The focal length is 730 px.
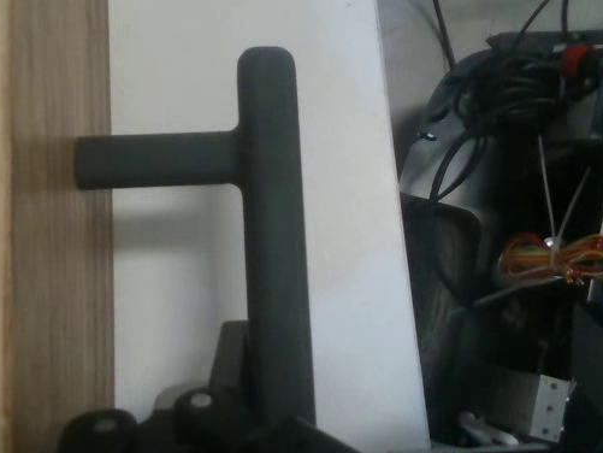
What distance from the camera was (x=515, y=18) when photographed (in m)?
0.858

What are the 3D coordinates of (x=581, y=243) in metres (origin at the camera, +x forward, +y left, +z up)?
(0.519, -0.196, -0.012)

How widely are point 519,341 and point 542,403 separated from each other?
0.277ft

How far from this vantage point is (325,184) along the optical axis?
0.831 ft

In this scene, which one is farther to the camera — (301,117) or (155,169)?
(301,117)

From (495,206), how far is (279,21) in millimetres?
453

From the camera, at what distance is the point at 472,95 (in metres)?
0.697

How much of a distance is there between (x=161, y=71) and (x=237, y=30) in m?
0.031

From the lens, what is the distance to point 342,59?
0.260m

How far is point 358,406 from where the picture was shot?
0.245 metres

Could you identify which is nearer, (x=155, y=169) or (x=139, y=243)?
(x=155, y=169)

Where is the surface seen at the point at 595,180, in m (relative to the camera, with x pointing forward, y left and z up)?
(0.534, -0.211, 0.034)

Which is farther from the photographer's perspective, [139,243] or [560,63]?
[560,63]

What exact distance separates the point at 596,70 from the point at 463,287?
0.212 m

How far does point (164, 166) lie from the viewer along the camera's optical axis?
0.160 meters

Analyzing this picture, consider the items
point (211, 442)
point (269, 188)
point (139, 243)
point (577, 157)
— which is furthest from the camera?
point (577, 157)

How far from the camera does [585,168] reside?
547 millimetres

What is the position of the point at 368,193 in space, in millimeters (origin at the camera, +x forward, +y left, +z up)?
(254, -24, 12)

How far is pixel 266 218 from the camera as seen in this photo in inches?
5.92

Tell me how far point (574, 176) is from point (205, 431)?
1.648ft

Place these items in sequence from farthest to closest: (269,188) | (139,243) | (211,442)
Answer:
1. (139,243)
2. (269,188)
3. (211,442)

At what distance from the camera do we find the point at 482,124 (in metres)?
0.672
